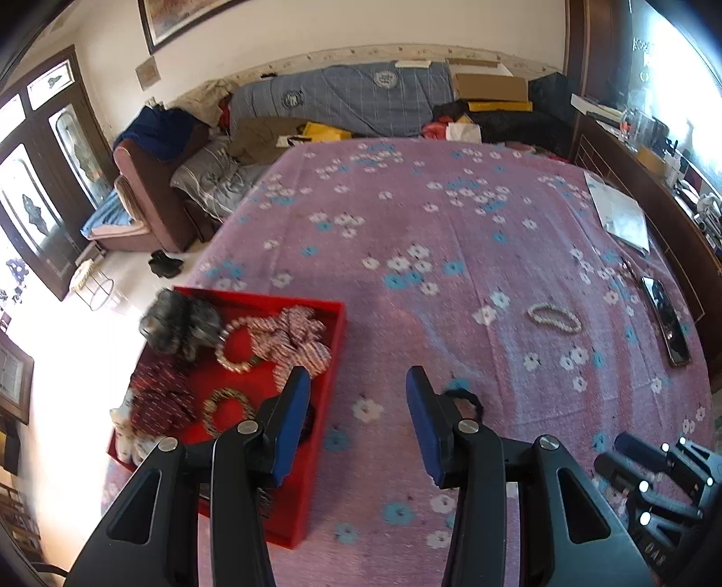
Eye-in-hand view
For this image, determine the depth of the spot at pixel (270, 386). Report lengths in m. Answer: 0.256
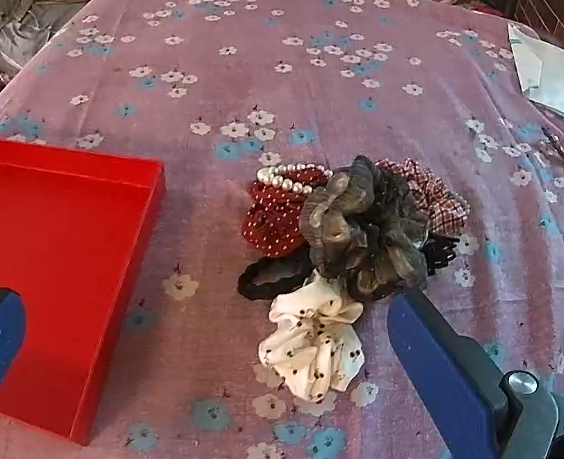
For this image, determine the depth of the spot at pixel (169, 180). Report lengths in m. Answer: 0.377
